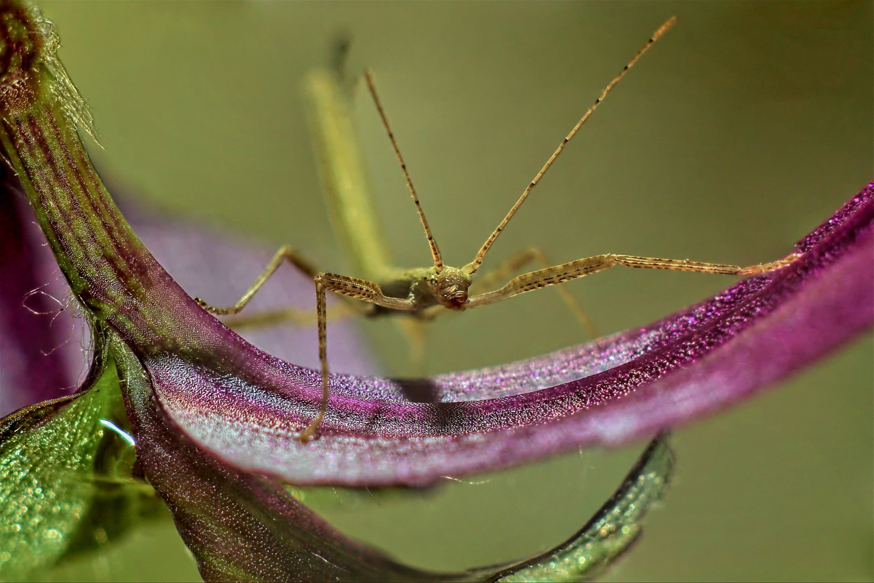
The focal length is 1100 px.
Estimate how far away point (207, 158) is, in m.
0.053
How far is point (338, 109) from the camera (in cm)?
6.7
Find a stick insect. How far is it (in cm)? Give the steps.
Pixel: (438, 276)
Opposite edges: (202, 302), (792, 258)
Apparent size = √((792 - 202)² + (302 - 258)²) = 592 px
Real size ≈ 3.0 cm
Depth = focal length × real size / apparent size = 1100 × 3.0 / 592 = 5.6 cm
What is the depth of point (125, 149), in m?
0.051
